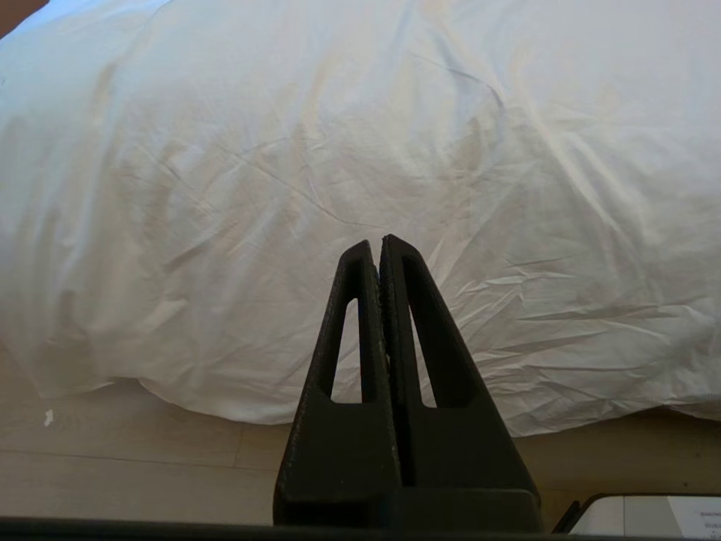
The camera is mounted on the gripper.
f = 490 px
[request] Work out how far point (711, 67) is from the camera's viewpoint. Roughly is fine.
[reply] 42cm
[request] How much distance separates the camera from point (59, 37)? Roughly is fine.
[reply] 48cm
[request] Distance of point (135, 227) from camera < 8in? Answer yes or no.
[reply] no
